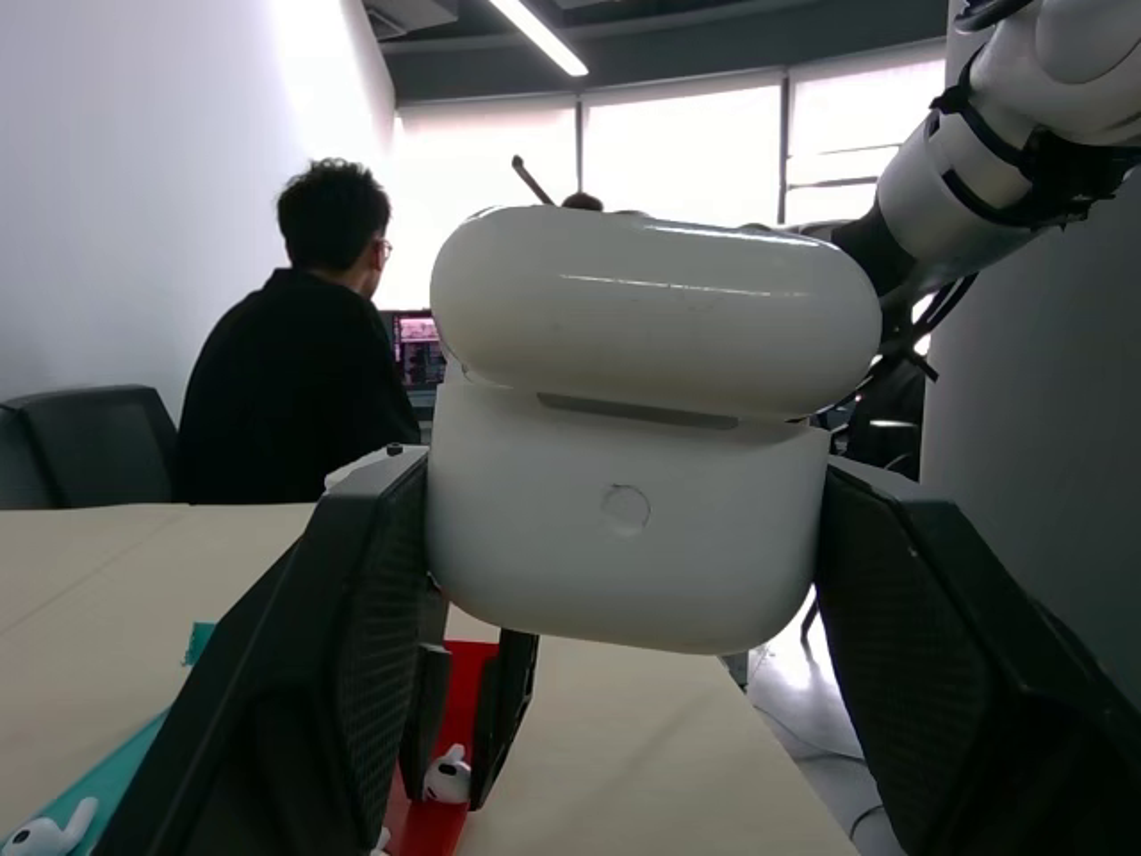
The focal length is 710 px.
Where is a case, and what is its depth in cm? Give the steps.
Location: (633, 484)
Edge pixels: (615, 642), (665, 221)
Size in the image = √((665 - 615)² + (642 - 221)²) = 424 px
Actual size ≈ 5.1 cm
Distance = focal length · actual size / size in the image = 710 · 5.1 / 424 = 8.5 cm
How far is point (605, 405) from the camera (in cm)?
8.5
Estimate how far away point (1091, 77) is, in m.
0.240
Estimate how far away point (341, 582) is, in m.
0.065
